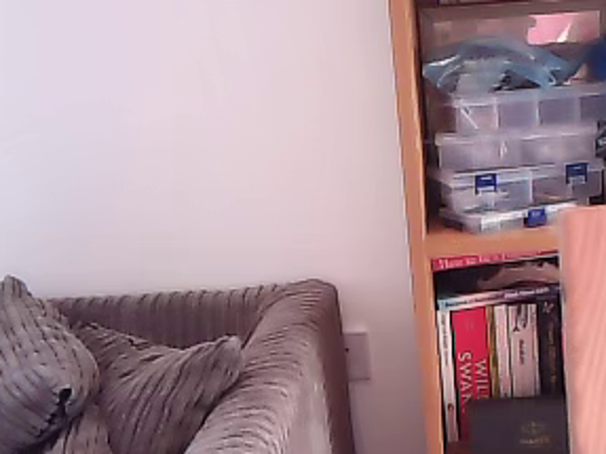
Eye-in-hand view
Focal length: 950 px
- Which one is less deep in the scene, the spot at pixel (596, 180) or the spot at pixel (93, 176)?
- the spot at pixel (596, 180)
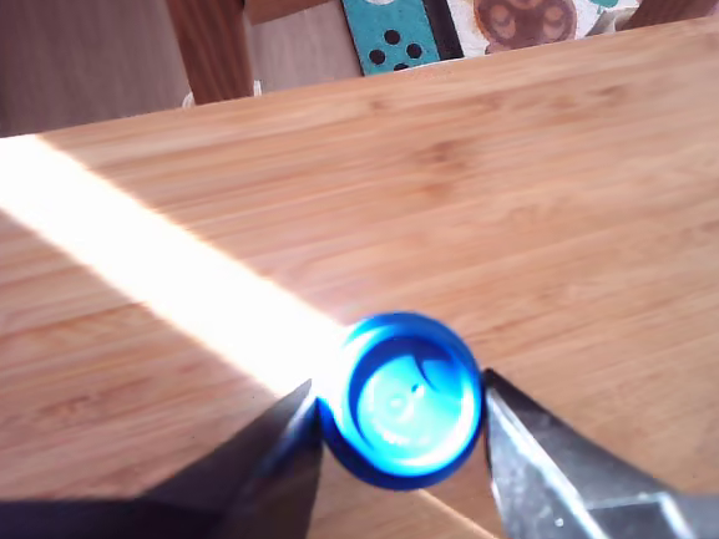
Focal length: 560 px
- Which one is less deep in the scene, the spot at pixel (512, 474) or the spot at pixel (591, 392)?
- the spot at pixel (512, 474)
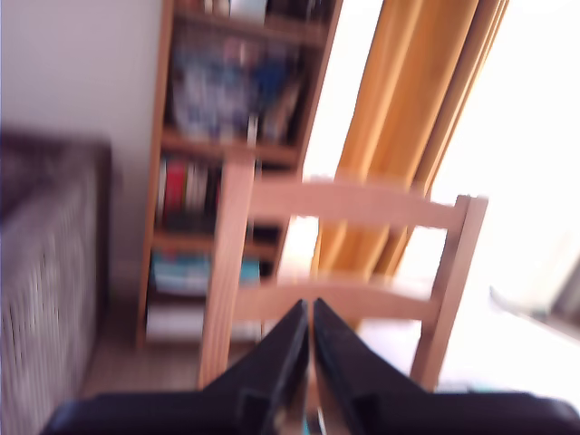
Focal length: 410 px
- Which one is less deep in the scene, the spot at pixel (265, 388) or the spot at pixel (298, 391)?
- the spot at pixel (265, 388)
